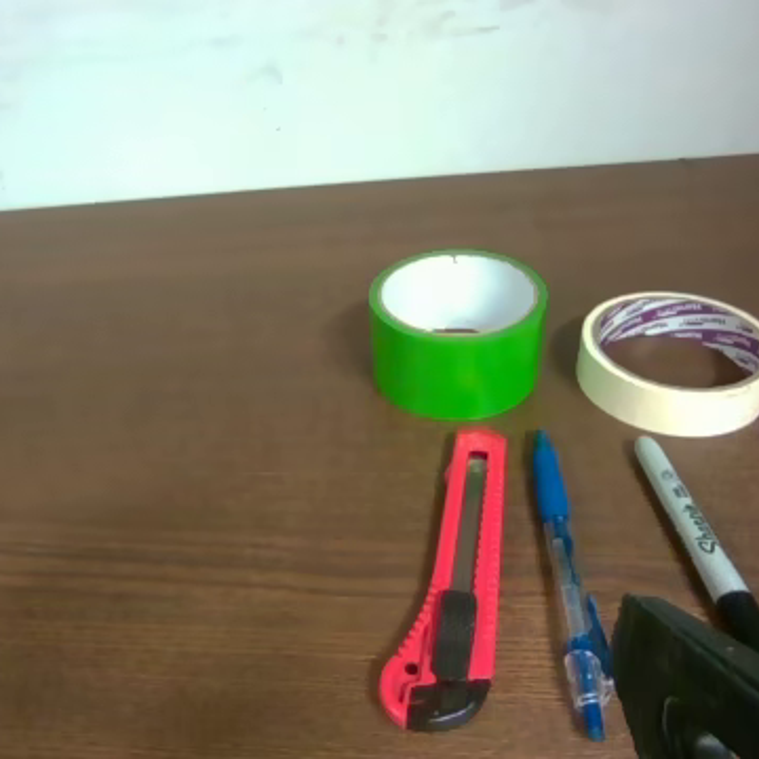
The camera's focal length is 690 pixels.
<question>In gripper-forward terms, how far away is the green tape roll from the tips?
a. 63.7cm
b. 30.9cm</question>
<answer>b.</answer>
<question>For the gripper to line up with the red plastic utility knife, what vertical move in the gripper frame is needed?
a. up by 12.1cm
b. down by 12.1cm</question>
<answer>b.</answer>
<question>Gripper needs to go left or right to reach the green tape roll?
a. left
b. right</question>
<answer>b.</answer>
<question>lateral delta fingertips to the red plastic utility knife
a. left by 5.2cm
b. right by 5.2cm</question>
<answer>b.</answer>
